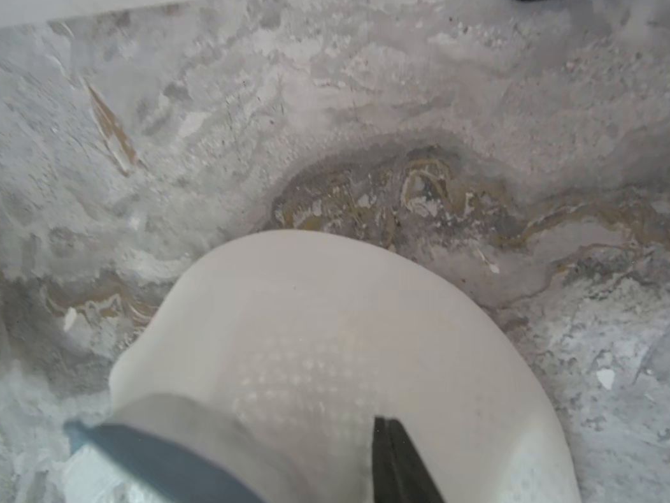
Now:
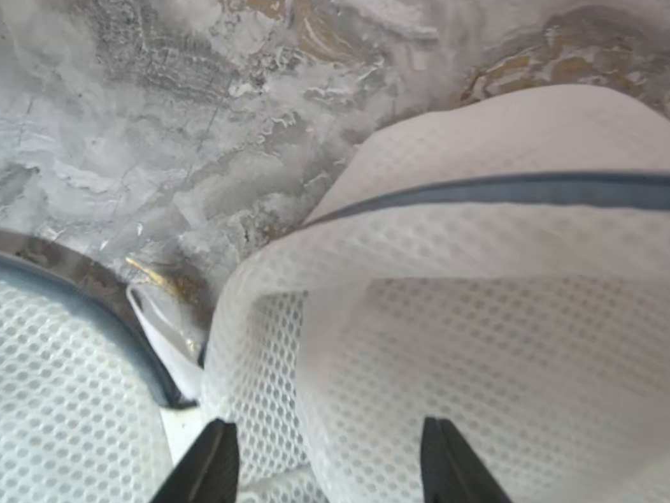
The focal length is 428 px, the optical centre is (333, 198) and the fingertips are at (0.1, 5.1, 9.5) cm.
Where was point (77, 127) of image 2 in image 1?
[55, 436]
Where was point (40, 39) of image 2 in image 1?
[27, 393]
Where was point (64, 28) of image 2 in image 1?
[34, 381]
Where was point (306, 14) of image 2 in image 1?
[130, 302]
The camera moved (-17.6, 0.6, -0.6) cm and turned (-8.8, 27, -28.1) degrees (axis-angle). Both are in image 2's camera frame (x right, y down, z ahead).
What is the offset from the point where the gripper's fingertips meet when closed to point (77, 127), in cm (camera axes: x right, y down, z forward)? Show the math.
Same point in image 1: (55, 436)
Lens distortion: small
Corrected for the turn = (55, 436) rotated by (8.8, -27, 28.1) degrees = (-513, 171)
Parallax in x = -513 − 77 = -590 px
Pixels from centre = -513 − 333 = -846 px
Depth = (focal length × move right − pixels from centre × move ahead) / parallax = (428 × (-17.6) − (-846) × (-0.6)) / (-590) = (-7532.8 − 507.6) / (-590) = -8040.4 / (-590) = 13.6 cm
Right of the camera ≈ -8.1 cm
Down from the camera ≈ -2.1 cm
Offset = (right, down, depth) − fingertips = (-8.1, -2.1, 13.6) − (0.1, 5.1, 9.5) = (-8.2, -7.2, 4.1) cm
Between the fingers? no
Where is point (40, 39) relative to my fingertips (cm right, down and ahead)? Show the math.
Same point in image 1: (27, 393)
Lens distortion: small
Corrected for the turn = (27, 393) rotated by (8.8, -27, 28.1) degrees = (-566, 81)
Parallax in x = -566 − 40 = -606 px
Pixels from centre = -566 − 333 = -899 px
Depth = (focal length × move right − pixels from centre × move ahead) / parallax = (428 × (-17.6) − (-899) × (-0.6)) / (-606) = (-7532.8 − 539.4) / (-606) = -8072.2 / (-606) = 13.3 cm
Right of the camera ≈ -9.1 cm
Down from the camera ≈ -4.6 cm
Offset = (right, down, depth) − fingertips = (-9.1, -4.6, 13.3) − (0.1, 5.1, 9.5) = (-9.2, -9.7, 3.8) cm
Between the fingers? no
